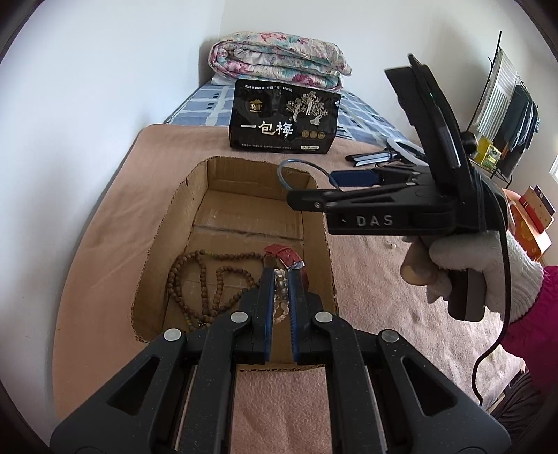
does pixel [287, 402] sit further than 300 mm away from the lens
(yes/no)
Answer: No.
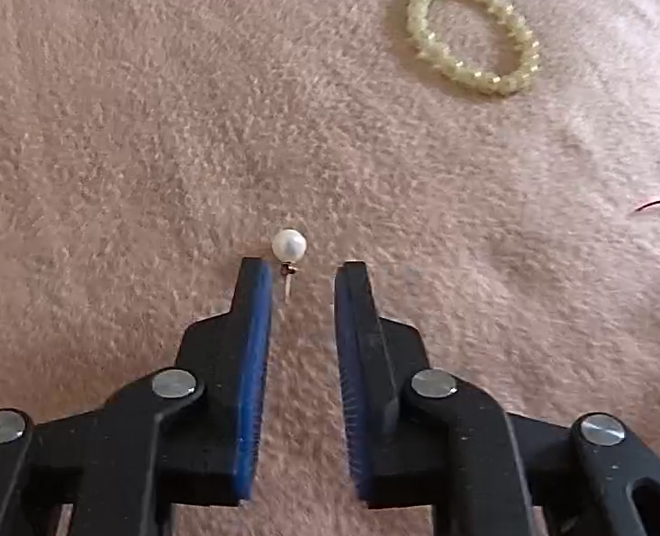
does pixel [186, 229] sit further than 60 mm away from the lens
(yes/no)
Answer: Yes.
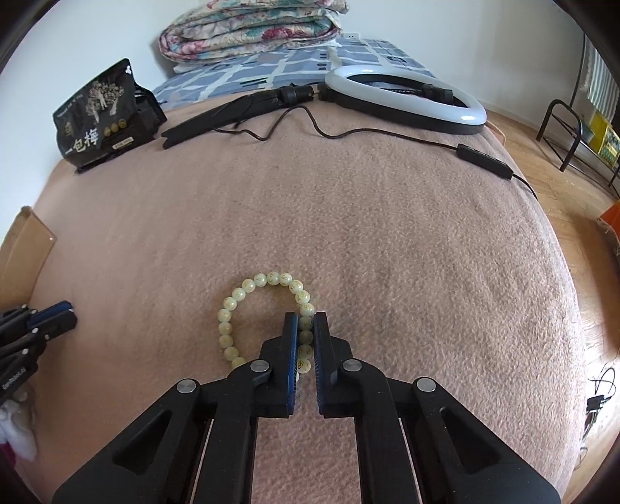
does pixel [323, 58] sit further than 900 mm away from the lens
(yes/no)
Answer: No.
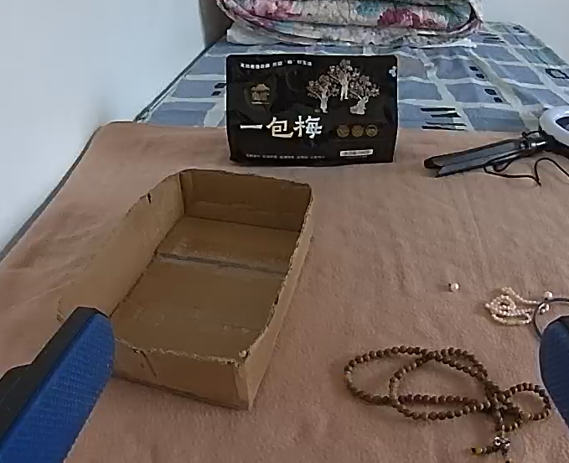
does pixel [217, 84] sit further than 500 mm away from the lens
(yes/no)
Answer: Yes.
